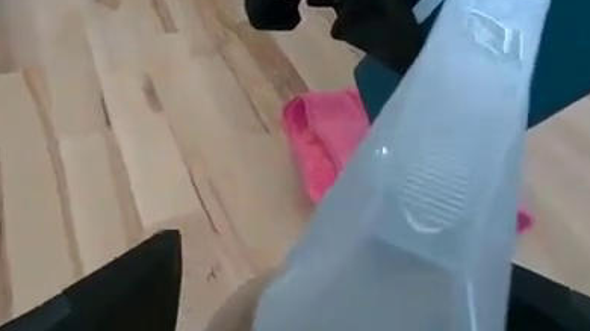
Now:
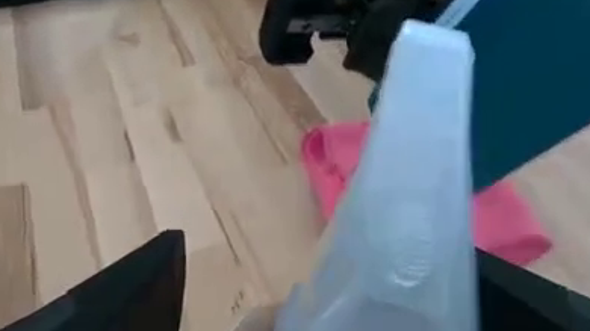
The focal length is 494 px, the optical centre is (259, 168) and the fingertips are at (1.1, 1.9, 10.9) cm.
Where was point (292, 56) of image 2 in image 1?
[279, 22]
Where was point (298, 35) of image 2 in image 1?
out of view
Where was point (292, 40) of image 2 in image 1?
[280, 3]
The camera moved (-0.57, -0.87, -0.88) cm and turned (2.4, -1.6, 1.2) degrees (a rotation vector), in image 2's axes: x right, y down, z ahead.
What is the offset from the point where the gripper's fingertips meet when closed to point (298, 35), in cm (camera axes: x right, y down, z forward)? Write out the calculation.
In image 1: out of view, so can't triangulate
Depth ~ 31.9 cm
Right of the camera = (x - centre x) * depth / focal length = (298 - 259) * 31.9 / 494 = 2.5 cm
Down from the camera = (y - centre y) * depth / focal length = (35 - 168) * 31.9 / 494 = -8.6 cm
From the fingertips = (right, down, depth) - fingertips = (2.5, -8.6, 31.9) - (1.1, 1.9, 10.9) = (1.4, -10.5, 21.0) cm
Between the fingers? no
